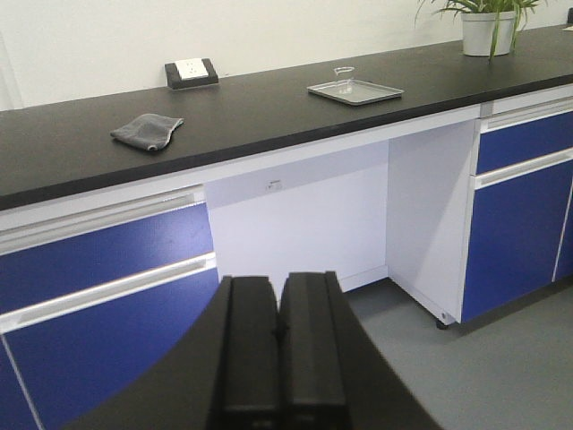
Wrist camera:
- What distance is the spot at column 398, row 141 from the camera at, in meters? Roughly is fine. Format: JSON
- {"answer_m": 1.37}
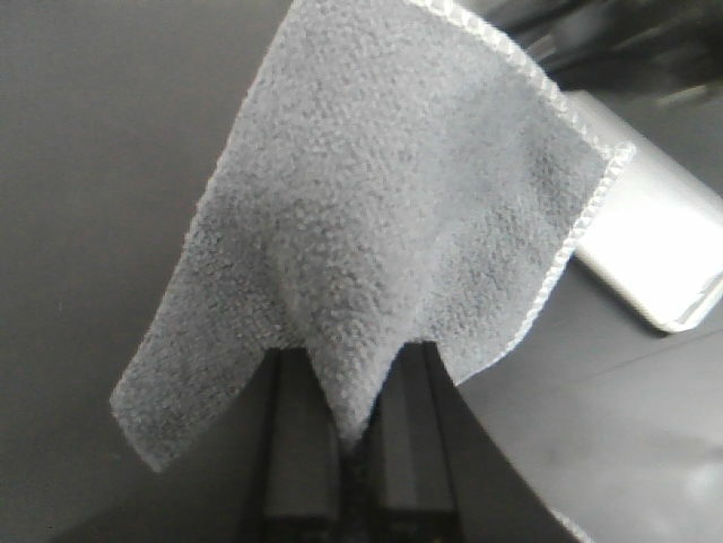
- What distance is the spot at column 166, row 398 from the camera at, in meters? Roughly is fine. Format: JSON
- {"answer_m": 0.14}
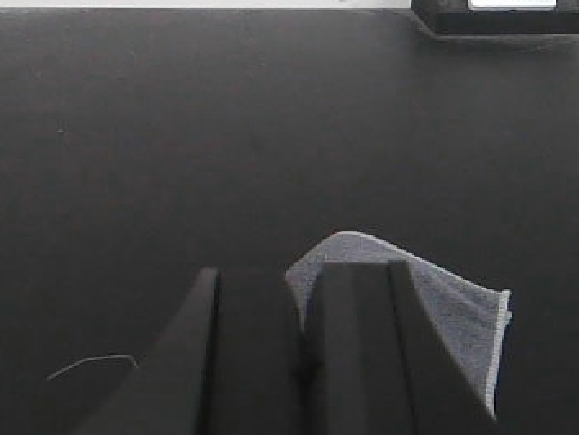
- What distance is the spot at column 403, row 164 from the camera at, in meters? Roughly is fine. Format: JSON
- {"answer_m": 0.53}
